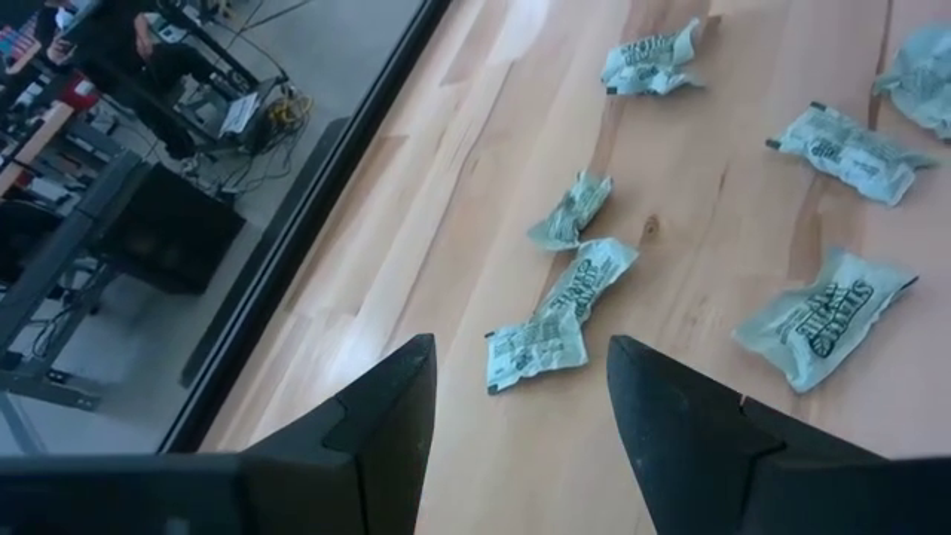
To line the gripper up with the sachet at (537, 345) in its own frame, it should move 1.6 cm to the right and 5.4 cm down.
